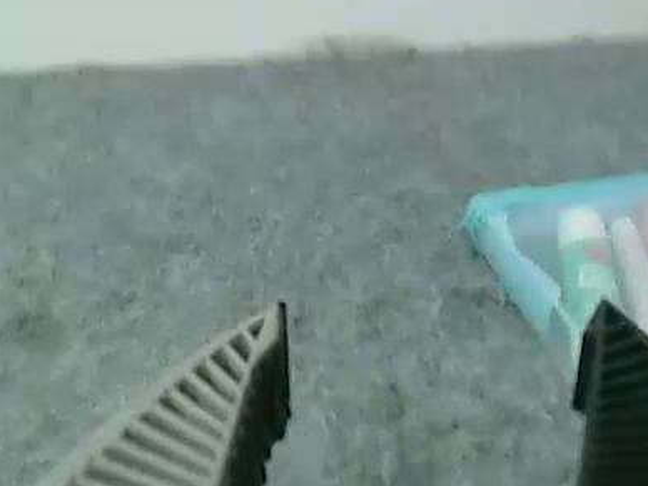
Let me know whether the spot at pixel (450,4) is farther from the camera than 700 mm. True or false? false
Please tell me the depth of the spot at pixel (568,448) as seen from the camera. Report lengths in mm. 214 mm
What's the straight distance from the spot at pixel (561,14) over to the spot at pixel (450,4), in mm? 69 mm
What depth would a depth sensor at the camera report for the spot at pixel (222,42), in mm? 441 mm
